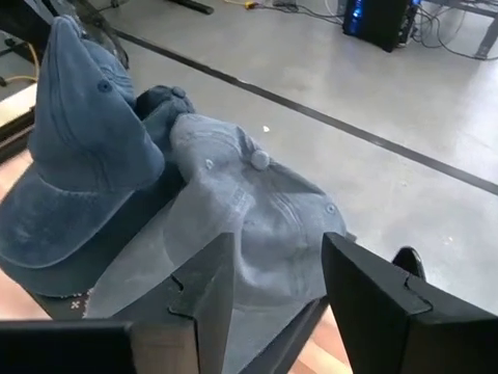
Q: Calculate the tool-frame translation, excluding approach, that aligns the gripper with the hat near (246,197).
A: It's 15 millimeters to the left and 36 millimeters down.
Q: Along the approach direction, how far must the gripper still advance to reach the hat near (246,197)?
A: It's 128 millimeters.
